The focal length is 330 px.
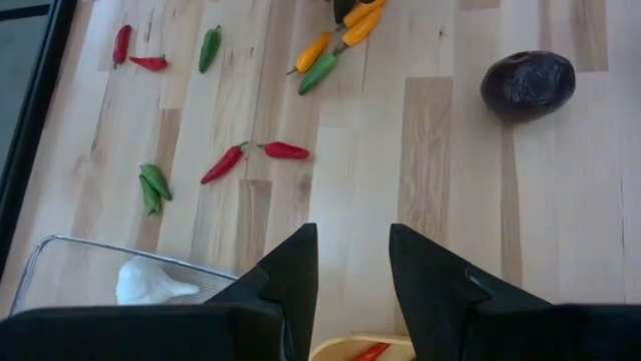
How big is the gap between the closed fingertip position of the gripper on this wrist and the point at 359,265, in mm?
207

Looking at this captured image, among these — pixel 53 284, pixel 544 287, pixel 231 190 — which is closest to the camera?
pixel 544 287

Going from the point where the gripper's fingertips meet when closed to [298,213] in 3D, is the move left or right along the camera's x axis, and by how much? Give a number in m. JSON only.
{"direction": "left", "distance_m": 0.035}

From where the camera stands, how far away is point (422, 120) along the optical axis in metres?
0.320

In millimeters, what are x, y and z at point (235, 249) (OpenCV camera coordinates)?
(-92, 69, 341)

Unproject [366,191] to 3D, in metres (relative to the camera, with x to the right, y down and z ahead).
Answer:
(0.042, 0.007, 0.319)

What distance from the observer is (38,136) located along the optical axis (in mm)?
445

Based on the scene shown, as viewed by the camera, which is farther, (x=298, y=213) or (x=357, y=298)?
(x=298, y=213)

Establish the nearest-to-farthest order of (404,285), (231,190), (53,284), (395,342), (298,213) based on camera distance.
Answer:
(404,285) → (395,342) → (298,213) → (231,190) → (53,284)

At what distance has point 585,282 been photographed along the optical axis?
10.22 inches

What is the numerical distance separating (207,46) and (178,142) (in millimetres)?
121

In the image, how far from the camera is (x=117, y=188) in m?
0.397

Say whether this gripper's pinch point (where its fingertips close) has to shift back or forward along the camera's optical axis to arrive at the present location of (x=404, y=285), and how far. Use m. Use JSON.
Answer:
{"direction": "back", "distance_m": 0.018}

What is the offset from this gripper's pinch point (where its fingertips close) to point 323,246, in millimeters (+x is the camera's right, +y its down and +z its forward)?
(-11, 42, 210)

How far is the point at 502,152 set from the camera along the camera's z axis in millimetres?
295

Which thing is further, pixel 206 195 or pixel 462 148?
pixel 206 195

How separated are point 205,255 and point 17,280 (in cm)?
27.0

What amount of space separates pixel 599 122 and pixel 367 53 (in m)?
0.223

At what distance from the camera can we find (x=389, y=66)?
339mm

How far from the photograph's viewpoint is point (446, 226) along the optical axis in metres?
0.295

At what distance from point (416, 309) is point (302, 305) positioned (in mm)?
29

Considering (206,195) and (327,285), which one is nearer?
(327,285)

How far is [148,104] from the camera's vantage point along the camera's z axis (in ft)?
1.347

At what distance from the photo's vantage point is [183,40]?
417mm

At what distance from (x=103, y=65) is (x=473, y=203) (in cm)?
49.8

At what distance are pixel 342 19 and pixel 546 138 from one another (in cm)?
23.9

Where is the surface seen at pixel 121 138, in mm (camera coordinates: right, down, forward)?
(-257, -57, 410)
